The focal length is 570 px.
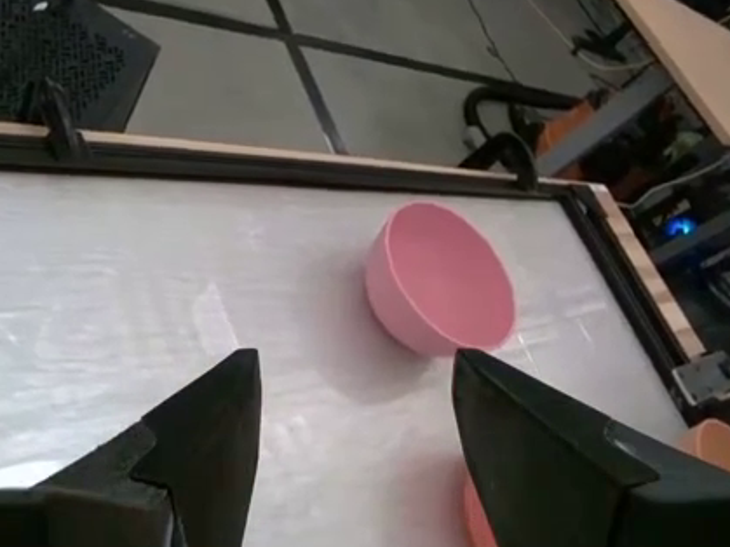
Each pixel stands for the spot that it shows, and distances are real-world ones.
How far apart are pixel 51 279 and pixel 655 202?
3301mm

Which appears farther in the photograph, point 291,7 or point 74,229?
point 291,7

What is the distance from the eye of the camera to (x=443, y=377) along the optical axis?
56.6 cm

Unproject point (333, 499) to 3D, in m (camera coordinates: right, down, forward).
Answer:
(-0.025, 0.170, 0.421)

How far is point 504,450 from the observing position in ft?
0.281

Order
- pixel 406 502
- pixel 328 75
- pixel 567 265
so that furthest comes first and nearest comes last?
pixel 328 75, pixel 567 265, pixel 406 502

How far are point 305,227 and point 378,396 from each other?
0.579 feet

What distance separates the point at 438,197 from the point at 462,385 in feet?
2.135

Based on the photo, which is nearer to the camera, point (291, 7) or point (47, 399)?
point (47, 399)

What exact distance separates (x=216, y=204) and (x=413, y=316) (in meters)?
0.200

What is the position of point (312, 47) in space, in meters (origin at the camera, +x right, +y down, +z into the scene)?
(-0.234, -0.983, 2.453)

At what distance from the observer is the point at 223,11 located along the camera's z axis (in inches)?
86.63

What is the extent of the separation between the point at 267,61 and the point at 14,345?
2.075 meters

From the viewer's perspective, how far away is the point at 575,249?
904 mm

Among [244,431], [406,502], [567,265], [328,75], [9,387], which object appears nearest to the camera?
[244,431]

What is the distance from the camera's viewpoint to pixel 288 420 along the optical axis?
43.1 centimetres

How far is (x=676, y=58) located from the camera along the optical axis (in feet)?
6.835

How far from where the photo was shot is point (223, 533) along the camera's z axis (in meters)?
0.077

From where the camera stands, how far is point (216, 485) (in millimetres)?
72

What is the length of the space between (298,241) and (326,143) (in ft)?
5.598

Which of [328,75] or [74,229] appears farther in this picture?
[328,75]

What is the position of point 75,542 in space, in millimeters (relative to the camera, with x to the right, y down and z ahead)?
(-20, 19, 37)

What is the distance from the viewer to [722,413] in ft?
2.573
